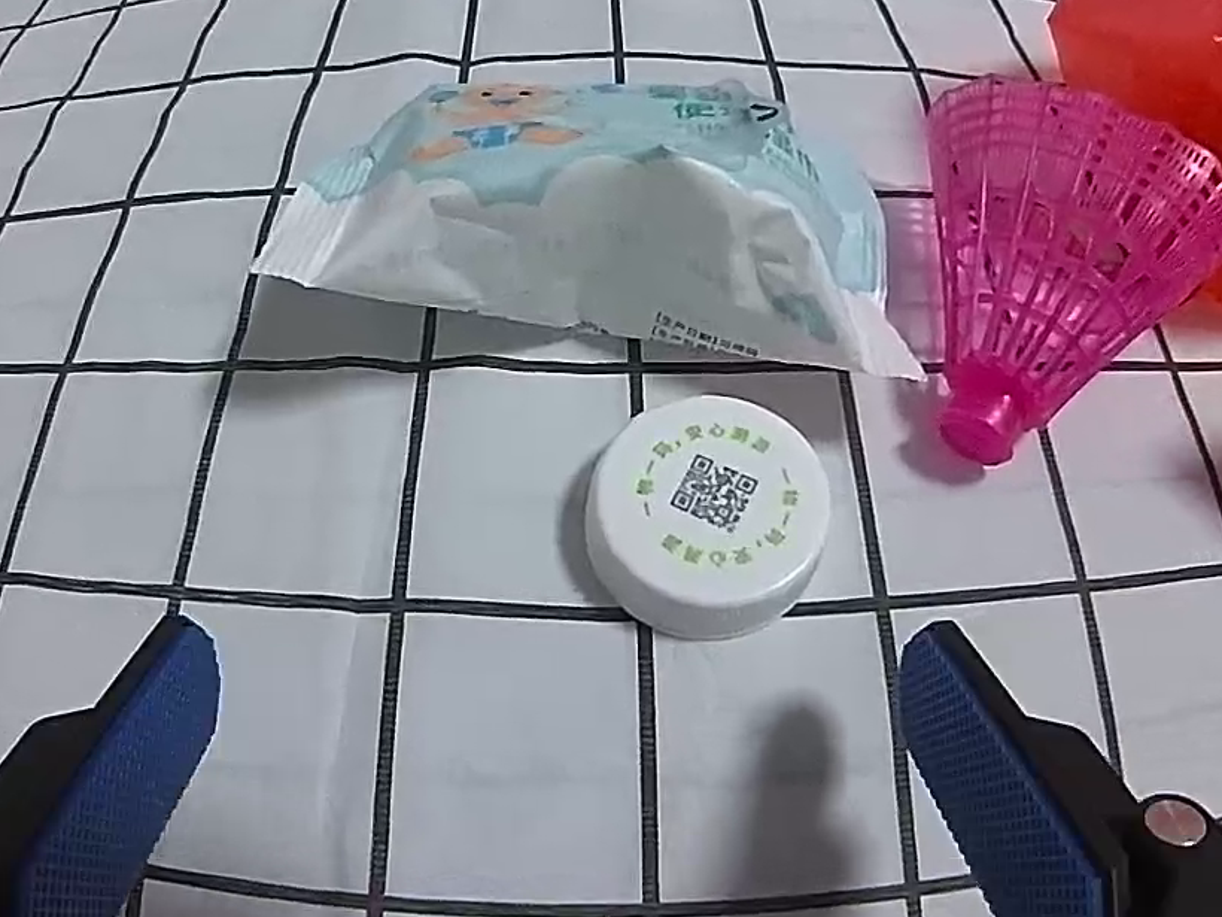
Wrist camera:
Question: 8.7 centimeters of clearance, enough for the white bottle cap near (711, 500)? Yes or no?
Answer: Yes.

Question: How far apart are the red bag near (1200, 9) and the white bottle cap near (711, 500) in real space, point to point? Measure in cm.
Answer: 13

